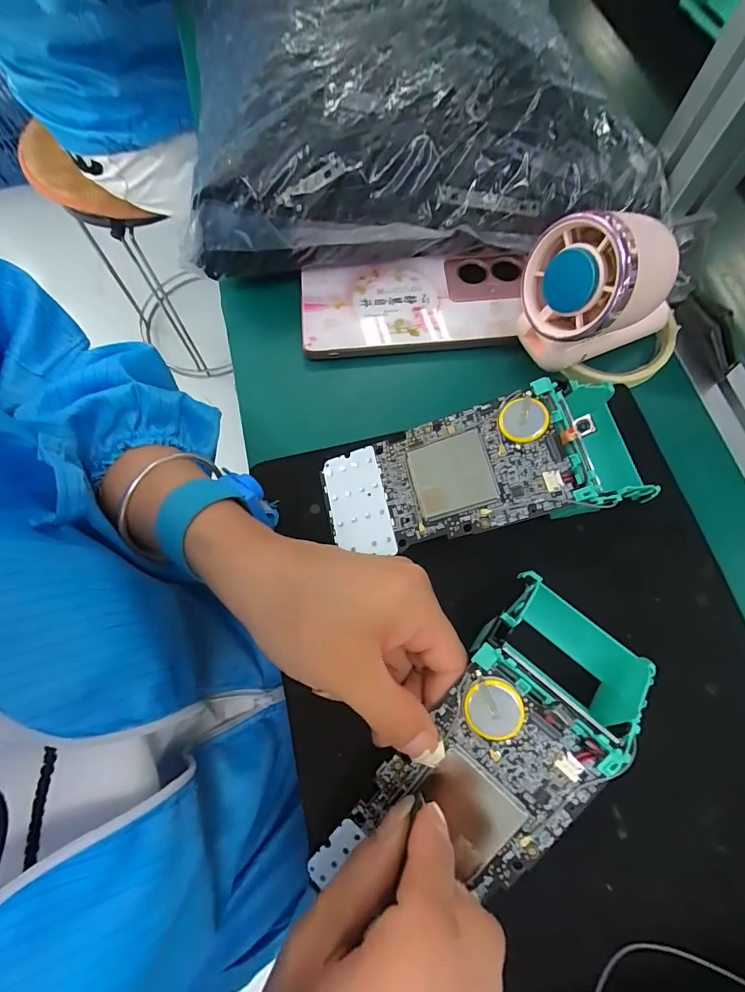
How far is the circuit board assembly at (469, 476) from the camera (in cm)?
23.9
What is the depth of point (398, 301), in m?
0.29
